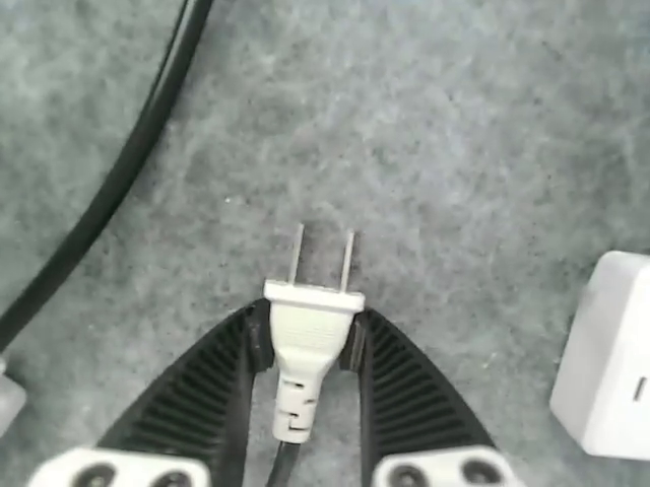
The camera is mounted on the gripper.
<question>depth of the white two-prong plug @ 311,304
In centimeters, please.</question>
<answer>10.9cm</answer>
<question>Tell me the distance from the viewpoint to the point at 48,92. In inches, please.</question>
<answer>3.8in</answer>
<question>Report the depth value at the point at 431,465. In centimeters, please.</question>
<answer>7.4cm</answer>
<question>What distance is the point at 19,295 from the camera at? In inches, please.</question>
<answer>4.1in</answer>
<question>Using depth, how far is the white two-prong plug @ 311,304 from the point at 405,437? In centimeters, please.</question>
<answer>3.8cm</answer>
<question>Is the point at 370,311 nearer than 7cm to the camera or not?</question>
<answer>no</answer>
